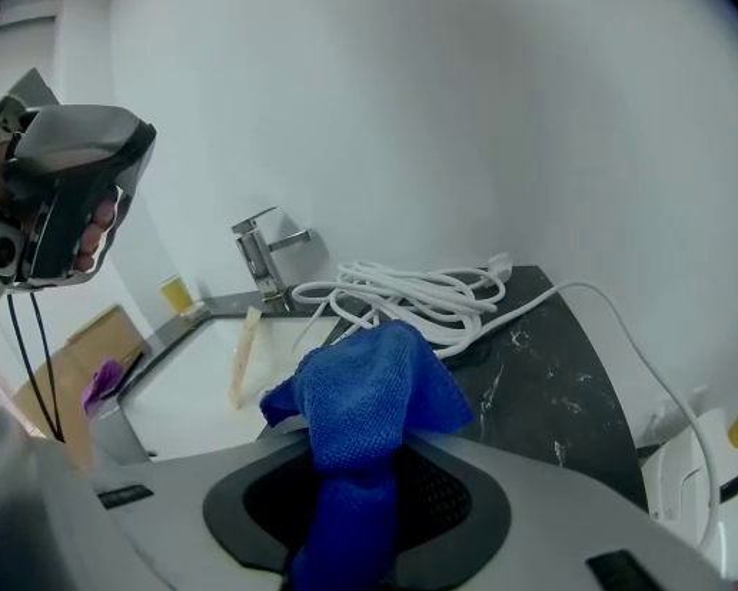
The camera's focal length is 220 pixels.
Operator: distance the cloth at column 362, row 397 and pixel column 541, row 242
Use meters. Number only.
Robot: 0.415
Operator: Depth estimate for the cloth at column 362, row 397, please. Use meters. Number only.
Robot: 0.083
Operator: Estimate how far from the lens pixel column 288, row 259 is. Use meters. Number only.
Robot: 0.516
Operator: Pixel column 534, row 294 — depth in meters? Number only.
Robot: 0.270
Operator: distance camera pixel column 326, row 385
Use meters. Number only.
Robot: 0.089
